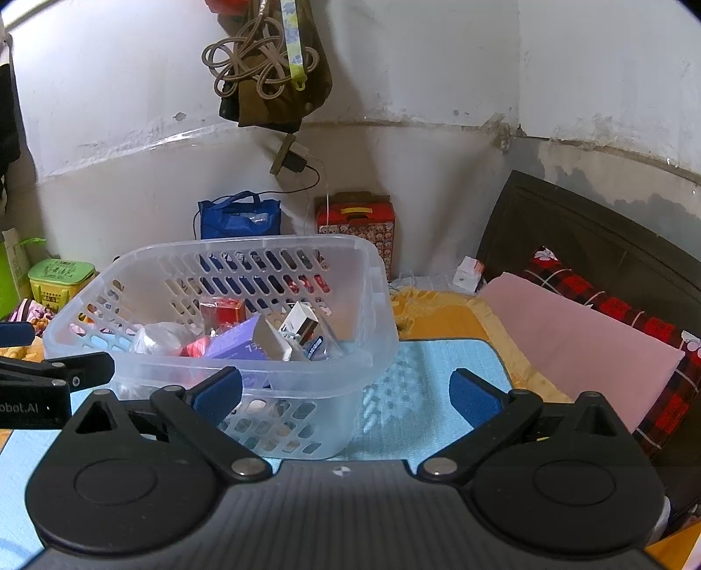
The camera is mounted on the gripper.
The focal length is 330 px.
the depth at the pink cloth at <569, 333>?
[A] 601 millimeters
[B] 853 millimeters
A
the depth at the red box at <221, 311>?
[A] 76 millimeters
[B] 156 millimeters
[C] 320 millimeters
C
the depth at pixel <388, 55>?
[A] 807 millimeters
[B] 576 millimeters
A
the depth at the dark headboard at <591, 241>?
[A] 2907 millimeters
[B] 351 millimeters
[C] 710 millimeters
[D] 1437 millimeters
C
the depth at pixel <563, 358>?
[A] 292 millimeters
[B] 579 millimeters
B
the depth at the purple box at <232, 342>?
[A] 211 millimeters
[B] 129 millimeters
A
